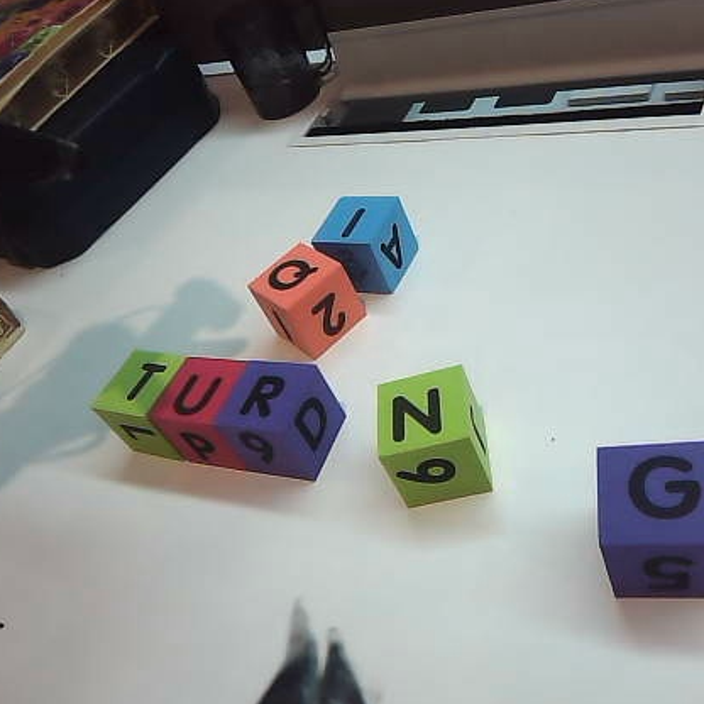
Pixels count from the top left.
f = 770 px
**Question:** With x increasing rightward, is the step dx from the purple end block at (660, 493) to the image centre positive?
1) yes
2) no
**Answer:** 2)

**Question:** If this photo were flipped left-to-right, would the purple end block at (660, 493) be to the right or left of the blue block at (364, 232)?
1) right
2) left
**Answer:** 2)

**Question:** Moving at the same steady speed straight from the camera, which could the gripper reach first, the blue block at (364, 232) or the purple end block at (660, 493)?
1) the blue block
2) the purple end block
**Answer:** 2)

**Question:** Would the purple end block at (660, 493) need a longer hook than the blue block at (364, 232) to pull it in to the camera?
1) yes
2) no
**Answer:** 2)

